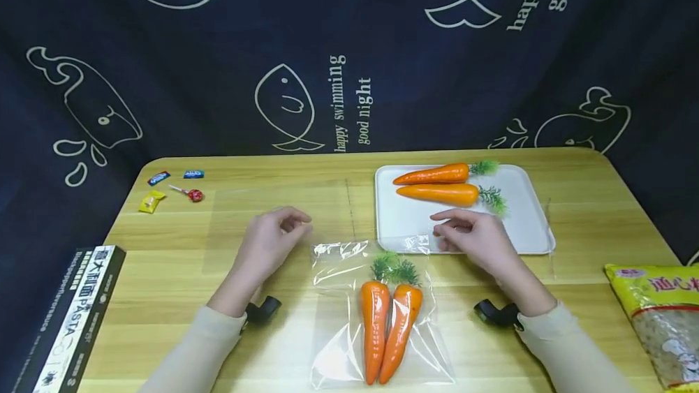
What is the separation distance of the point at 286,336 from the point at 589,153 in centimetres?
72.6

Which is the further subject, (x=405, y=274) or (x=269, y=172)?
(x=269, y=172)

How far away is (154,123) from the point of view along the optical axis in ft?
2.148

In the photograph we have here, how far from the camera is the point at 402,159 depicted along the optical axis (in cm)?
71.7

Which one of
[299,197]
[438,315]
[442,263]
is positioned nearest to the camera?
[438,315]

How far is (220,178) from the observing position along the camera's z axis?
0.692 meters

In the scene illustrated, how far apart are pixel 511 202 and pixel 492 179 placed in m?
0.064

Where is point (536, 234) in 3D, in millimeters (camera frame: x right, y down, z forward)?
(324, 73, 578)

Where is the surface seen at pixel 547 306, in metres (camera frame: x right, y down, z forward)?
(0.246, 0.152, 0.416)

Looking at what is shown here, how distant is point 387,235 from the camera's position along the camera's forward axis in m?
0.581

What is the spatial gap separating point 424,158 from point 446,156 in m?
0.047

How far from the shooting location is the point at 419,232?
0.570 meters

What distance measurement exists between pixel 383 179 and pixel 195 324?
0.425 m

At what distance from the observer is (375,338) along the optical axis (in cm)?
46.8

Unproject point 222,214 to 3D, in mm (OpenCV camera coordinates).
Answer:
(-249, 40, 637)

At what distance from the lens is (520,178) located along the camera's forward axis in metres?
0.641

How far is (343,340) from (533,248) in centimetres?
35.8

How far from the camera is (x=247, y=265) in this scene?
1.409 ft

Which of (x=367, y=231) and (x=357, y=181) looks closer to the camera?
(x=367, y=231)

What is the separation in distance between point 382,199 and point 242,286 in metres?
0.322

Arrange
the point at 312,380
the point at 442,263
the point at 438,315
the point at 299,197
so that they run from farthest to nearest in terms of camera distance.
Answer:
1. the point at 299,197
2. the point at 442,263
3. the point at 438,315
4. the point at 312,380

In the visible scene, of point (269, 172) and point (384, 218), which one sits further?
point (269, 172)

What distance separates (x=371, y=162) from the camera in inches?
27.91
